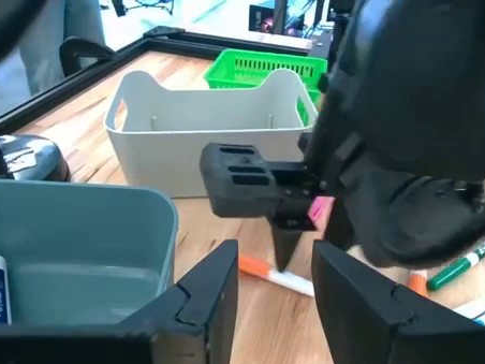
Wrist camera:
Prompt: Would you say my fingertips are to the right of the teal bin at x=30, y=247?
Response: Yes.

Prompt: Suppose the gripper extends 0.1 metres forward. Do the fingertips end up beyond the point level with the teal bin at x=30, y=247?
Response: No.

